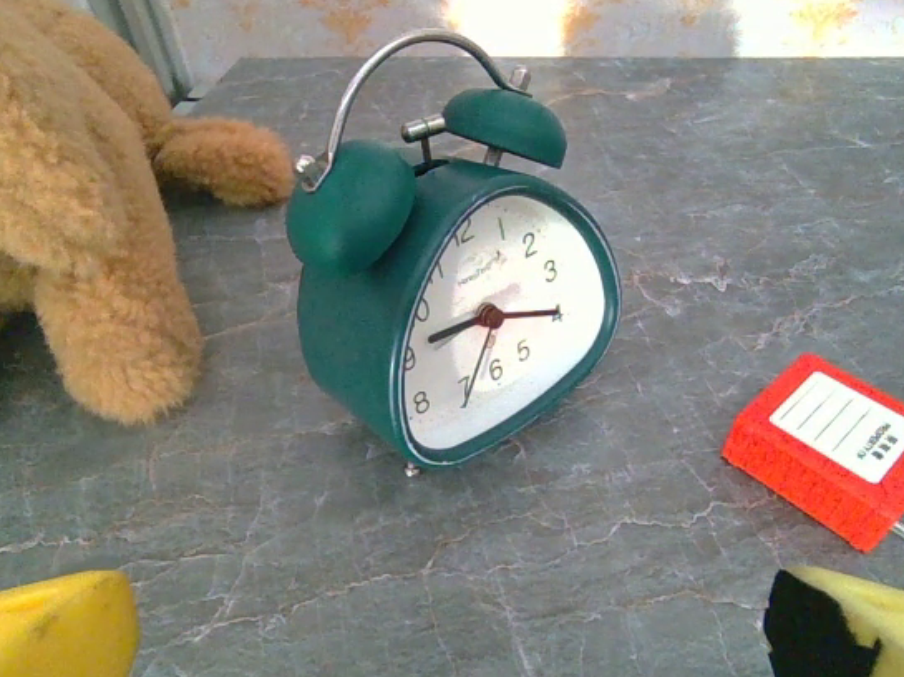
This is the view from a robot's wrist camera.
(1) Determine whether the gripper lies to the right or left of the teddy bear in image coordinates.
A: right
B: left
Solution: A
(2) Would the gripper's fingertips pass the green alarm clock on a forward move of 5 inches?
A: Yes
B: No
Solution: A
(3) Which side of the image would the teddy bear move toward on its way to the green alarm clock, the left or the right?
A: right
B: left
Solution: A
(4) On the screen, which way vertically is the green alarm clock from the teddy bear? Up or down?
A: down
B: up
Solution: A
